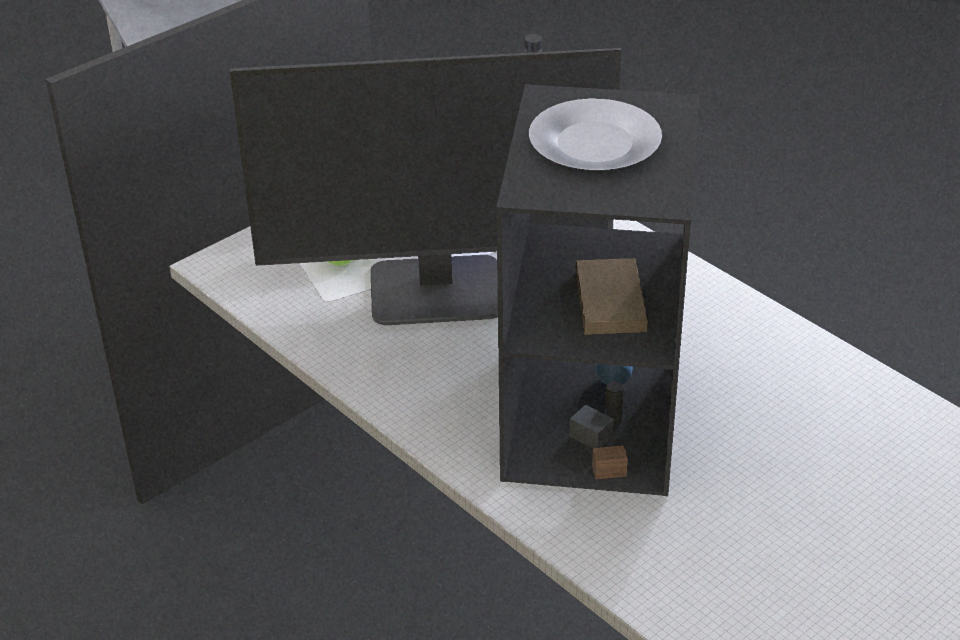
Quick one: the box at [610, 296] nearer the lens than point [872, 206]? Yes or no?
Yes.
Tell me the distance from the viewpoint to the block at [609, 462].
228 centimetres.
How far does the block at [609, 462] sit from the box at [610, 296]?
25 centimetres.
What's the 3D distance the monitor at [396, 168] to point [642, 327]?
54 centimetres.
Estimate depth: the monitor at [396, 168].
249 centimetres.
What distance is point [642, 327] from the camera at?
217 centimetres.
